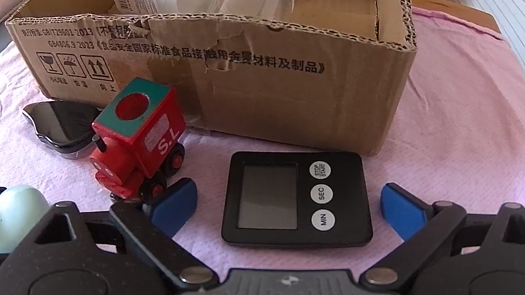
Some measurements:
Should the train be moved right or left so that it lands in the horizontal middle of the photo? Format: JSON
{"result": "right"}
Does the black digital timer have a width larger than 0.13 metres? Format: JSON
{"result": false}
Which horizontal direction does the train take toward the box at (258,76) in this image, right or left? Format: JSON
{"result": "right"}
In terms of the image's left and right, which way does the black digital timer go to reach the train? Format: JSON
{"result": "left"}
In the image, to move the box at (258,76) to the black digital timer, is the direction down or up? Format: JSON
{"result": "down"}
